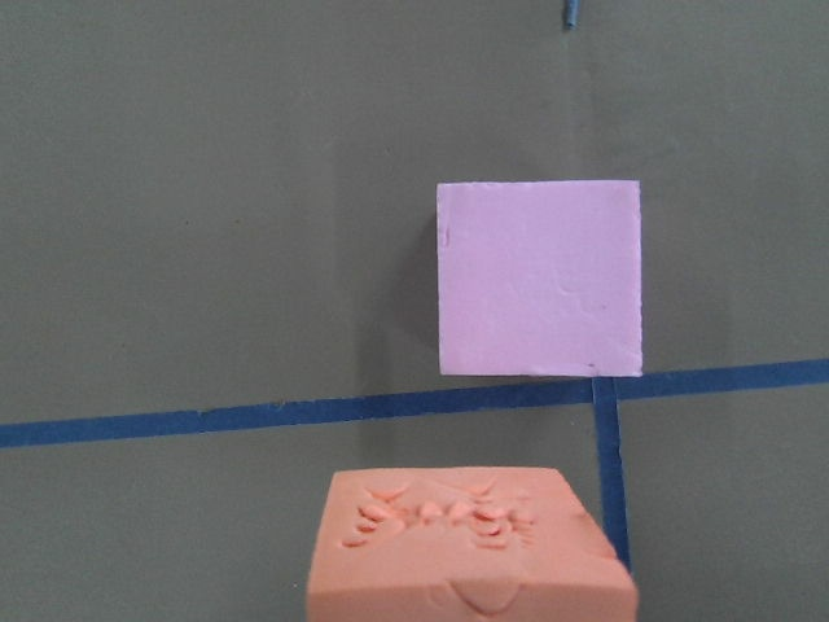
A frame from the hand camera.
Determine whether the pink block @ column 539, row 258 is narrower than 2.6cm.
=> Nope
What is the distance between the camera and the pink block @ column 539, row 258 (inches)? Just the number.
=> 7.2
